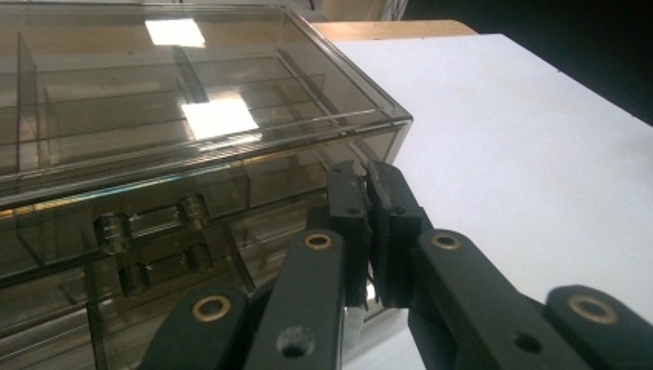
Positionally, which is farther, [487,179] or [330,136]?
[487,179]

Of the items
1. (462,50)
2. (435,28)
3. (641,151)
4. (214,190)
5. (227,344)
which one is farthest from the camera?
(435,28)

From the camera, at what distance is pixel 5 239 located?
0.10m

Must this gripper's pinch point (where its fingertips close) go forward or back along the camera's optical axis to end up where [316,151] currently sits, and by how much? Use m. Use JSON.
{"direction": "forward", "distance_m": 0.030}

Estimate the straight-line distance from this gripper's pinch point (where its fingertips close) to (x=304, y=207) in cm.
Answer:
5.9

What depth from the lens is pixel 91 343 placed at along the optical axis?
15.7cm

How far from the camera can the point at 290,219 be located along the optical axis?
0.551 feet

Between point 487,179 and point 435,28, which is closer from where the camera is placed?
point 487,179

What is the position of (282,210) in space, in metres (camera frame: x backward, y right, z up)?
(-0.159, -0.021, -0.012)

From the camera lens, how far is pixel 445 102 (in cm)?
39.4

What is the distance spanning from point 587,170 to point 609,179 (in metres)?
0.02

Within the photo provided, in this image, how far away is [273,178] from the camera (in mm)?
138

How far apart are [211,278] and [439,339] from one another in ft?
0.49

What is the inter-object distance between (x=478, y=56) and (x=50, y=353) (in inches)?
23.35

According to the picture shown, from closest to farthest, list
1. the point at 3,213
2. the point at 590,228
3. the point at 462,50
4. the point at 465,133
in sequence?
the point at 3,213, the point at 590,228, the point at 465,133, the point at 462,50

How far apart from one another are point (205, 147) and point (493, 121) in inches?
14.40

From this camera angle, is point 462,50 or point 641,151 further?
point 462,50

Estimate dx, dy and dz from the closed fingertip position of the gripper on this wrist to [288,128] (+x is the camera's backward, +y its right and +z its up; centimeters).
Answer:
(-2.5, -2.5, 2.5)

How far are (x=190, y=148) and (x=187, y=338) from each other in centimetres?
7.8

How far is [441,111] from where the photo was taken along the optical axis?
1.235 feet

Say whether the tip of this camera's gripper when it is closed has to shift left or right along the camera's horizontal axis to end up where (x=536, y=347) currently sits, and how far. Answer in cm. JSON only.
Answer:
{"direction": "right", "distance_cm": 2.1}

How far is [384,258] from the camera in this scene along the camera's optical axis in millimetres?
83

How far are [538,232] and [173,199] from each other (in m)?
0.28

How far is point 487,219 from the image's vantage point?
10.66 inches

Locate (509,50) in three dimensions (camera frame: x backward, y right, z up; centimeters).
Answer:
(-58.0, 31.9, 23.6)

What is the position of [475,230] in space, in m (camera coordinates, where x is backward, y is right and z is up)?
(-0.259, 0.115, -0.035)

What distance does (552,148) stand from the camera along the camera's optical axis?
14.64 inches
